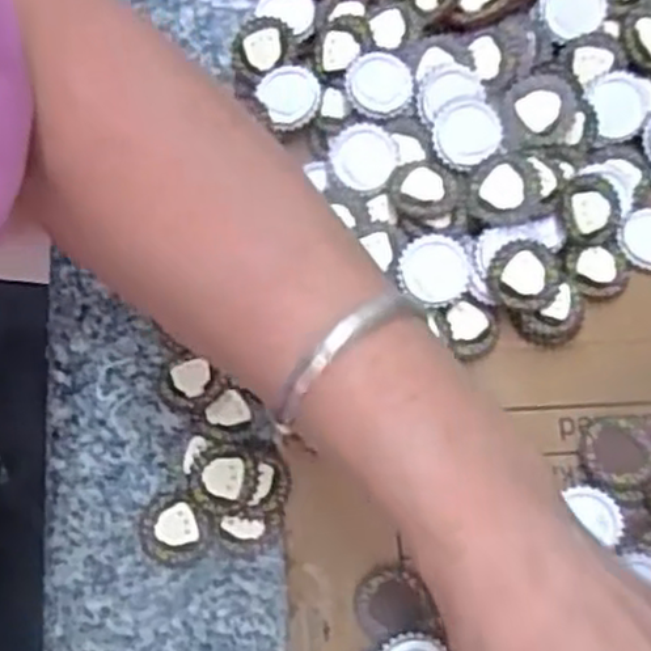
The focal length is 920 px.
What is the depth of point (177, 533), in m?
0.350
